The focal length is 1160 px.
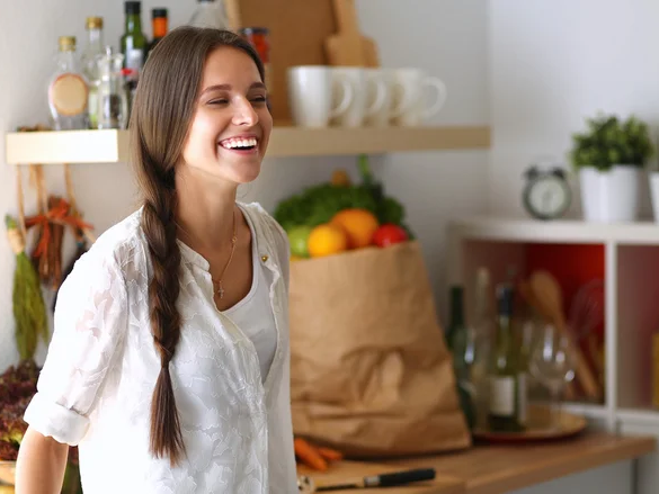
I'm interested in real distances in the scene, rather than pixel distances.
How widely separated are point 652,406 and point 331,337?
78 centimetres

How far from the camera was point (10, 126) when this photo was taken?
1.87 meters

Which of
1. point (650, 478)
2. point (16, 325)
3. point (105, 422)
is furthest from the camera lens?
point (650, 478)

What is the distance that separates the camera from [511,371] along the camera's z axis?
2433 mm

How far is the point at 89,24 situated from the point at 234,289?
23.6 inches

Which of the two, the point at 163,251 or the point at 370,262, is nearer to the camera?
the point at 163,251

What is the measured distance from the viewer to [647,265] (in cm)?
251

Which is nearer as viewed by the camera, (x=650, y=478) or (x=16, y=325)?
(x=16, y=325)

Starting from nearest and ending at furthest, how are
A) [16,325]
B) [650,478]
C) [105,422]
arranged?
[105,422]
[16,325]
[650,478]

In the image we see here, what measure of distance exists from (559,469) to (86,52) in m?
1.17

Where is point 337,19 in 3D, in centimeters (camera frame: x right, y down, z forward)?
(2, -46, 235)

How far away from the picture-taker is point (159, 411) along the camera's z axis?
4.31 feet

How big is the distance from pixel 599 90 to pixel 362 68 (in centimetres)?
70

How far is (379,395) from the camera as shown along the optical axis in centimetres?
219

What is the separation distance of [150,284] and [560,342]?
1351 mm

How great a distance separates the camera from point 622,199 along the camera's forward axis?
98.2 inches

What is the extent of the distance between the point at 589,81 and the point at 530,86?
0.49 feet

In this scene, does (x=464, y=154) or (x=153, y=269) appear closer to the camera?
(x=153, y=269)

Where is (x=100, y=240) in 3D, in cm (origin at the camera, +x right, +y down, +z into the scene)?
(-27, -1, 137)

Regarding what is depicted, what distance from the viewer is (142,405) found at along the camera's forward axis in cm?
133

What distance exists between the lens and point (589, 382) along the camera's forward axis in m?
2.57

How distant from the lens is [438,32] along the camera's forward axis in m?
2.70

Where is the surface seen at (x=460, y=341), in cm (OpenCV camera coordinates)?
(28, 20, 249)
